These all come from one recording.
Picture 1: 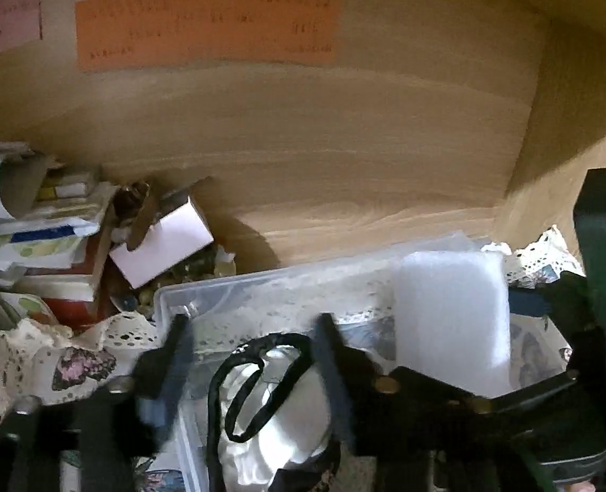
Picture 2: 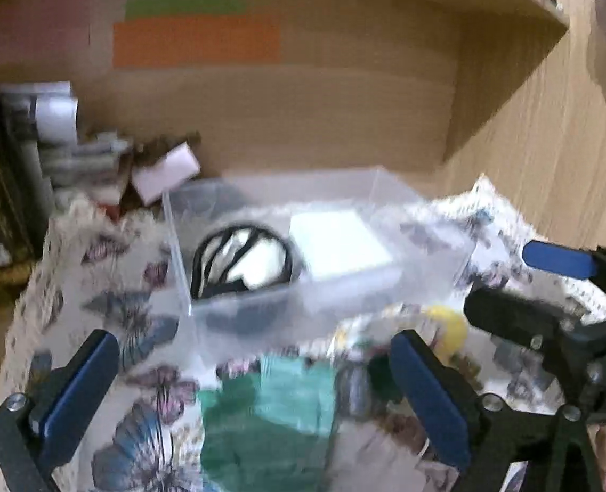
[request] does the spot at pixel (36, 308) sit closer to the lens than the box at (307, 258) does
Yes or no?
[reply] yes
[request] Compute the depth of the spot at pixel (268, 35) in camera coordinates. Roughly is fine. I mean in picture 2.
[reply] Estimated at 0.35 m.
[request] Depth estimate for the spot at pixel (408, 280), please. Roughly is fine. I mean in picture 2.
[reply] Roughly 0.26 m from the viewpoint.
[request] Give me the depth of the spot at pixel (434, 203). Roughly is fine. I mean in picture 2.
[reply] Depth: 0.47 m.
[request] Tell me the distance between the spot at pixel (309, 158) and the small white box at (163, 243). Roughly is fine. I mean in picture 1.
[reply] It comes to 0.16 m.
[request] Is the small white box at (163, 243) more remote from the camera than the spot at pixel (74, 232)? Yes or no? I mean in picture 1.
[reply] yes
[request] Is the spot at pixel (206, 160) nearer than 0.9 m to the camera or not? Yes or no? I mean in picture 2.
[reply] yes
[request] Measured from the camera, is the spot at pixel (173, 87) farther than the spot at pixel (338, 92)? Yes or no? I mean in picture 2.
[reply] no
